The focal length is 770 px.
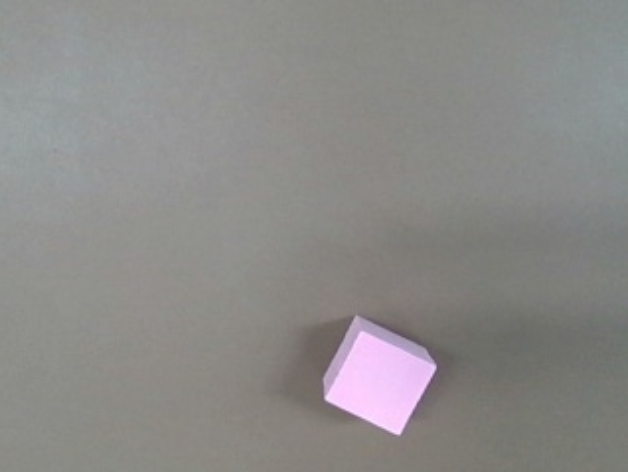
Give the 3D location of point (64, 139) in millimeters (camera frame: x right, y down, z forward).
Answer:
(-203, -78, 604)

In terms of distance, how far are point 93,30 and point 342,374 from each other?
332 millimetres

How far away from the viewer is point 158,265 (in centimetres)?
61.7

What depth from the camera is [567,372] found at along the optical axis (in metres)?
0.64

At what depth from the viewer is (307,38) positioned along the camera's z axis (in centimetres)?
60.8

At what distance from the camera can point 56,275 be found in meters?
0.61

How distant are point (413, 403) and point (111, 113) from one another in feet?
1.07

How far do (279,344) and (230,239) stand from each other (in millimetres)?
95

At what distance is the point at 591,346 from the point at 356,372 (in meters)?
0.21

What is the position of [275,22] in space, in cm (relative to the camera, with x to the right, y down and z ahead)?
(-3.2, -16.8, 60.5)

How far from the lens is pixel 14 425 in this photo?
0.62 metres

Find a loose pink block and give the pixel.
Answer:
[378,378]

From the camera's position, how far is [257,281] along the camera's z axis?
0.62 metres

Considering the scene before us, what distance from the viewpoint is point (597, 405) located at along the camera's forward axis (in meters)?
0.65

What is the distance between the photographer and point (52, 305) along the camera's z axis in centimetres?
61.5
